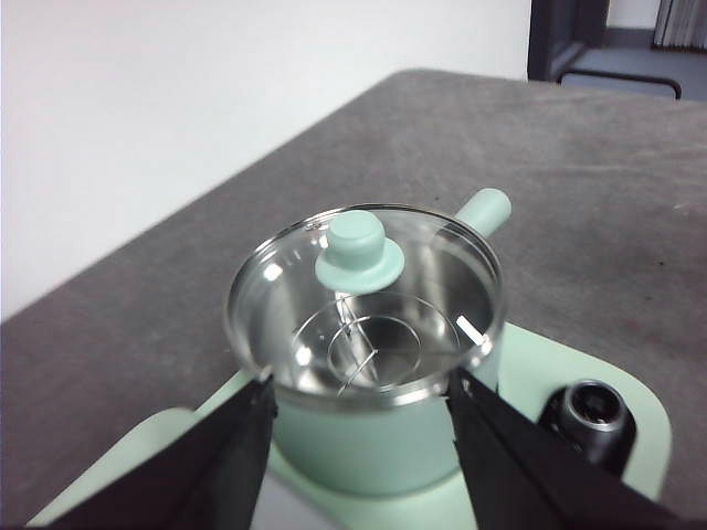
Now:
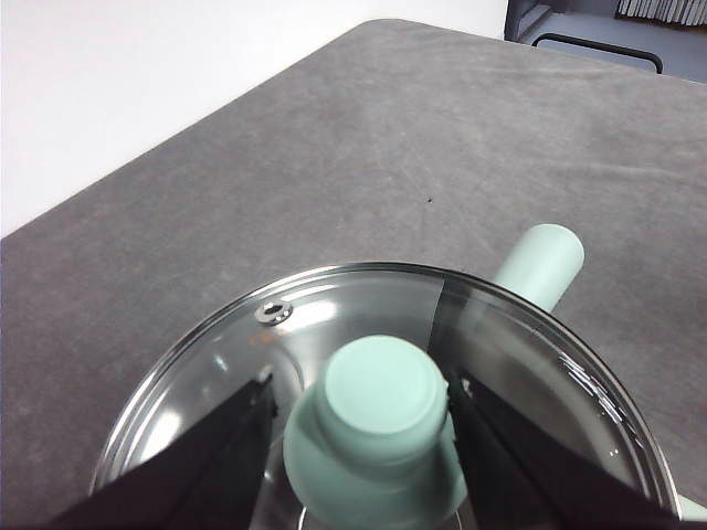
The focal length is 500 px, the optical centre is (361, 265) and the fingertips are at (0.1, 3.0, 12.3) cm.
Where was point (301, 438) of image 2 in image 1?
[323, 263]
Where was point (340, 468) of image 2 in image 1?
[340, 269]
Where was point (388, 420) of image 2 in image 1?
[355, 233]
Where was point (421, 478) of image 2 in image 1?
[377, 269]
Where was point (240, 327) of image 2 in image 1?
[298, 233]
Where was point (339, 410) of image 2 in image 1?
[335, 232]
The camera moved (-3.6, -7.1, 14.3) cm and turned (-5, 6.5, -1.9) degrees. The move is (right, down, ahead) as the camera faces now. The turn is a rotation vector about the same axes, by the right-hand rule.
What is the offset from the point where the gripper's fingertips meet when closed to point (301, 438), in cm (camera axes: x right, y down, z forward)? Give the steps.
Match in image 1: (323, 263)
Lens distortion: small
With the camera's turn undone = (323, 263) rotated by (5, -6.5, 1.9) degrees = (266, 217)
Parallax in y = 217 - 438 = -221 px
Pixels from centre = 217 - 265 = -48 px
Depth = (focal length * move down - pixels from centre * move ahead) / parallax = (500 * (-7.1) - (-48) * 14.3) / (-221) = (-3550 - (-686.4)) / (-221) = -2863.6 / (-221) = 13.0 cm
Right of the camera = (x - centre x) * depth / focal length = (301 - 361) * 13.0 / 500 = -1.6 cm
Down from the camera = (y - centre y) * depth / focal length = (438 - 265) * 13.0 / 500 = 4.5 cm
Offset = (right, down, depth) - fingertips = (-1.6, 4.5, 13.0) - (0.1, 3.0, 12.3) = (-1.7, 1.5, 0.7) cm
Would closing now pinch that exact spot? maybe
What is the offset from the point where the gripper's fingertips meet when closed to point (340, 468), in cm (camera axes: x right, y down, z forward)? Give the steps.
Match in image 1: (340, 269)
Lens distortion: small
With the camera's turn undone = (340, 269) rotated by (5, -6.5, 1.9) degrees = (283, 223)
Parallax in y = 223 - 468 = -245 px
Pixels from centre = 223 - 265 = -42 px
Depth = (focal length * move down - pixels from centre * move ahead) / parallax = (500 * (-7.1) - (-42) * 14.3) / (-245) = (-3550 - (-600.6)) / (-245) = -2949.4 / (-245) = 12.0 cm
Right of the camera = (x - centre x) * depth / focal length = (340 - 361) * 12.0 / 500 = -0.5 cm
Down from the camera = (y - centre y) * depth / focal length = (468 - 265) * 12.0 / 500 = 4.9 cm
Offset = (right, down, depth) - fingertips = (-0.5, 4.9, 12.0) - (0.1, 3.0, 12.3) = (-0.6, 1.9, -0.3) cm
Would closing now pinch that exact spot? maybe
